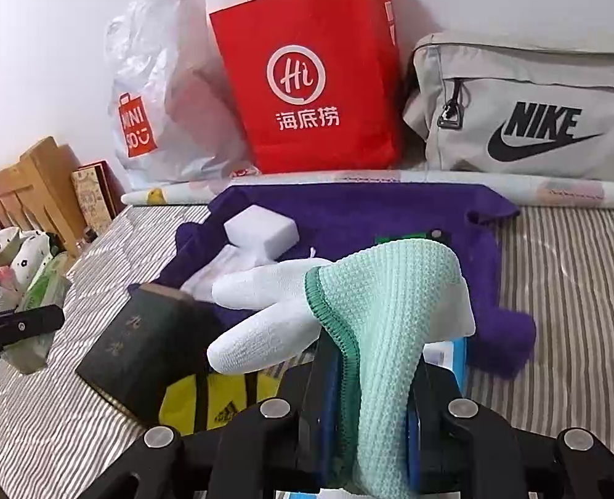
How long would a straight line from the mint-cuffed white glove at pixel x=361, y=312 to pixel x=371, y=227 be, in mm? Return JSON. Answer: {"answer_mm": 331}
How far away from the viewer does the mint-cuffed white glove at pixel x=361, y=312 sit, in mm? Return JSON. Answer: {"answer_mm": 101}
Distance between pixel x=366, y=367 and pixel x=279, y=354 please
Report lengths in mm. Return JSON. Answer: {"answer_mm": 39}
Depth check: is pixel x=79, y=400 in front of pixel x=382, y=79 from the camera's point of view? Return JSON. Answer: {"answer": true}
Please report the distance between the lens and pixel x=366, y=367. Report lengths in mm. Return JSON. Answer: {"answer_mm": 89}
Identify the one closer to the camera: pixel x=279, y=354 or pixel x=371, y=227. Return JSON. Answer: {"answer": "pixel x=279, y=354"}
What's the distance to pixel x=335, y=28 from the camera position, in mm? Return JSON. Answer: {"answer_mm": 407}
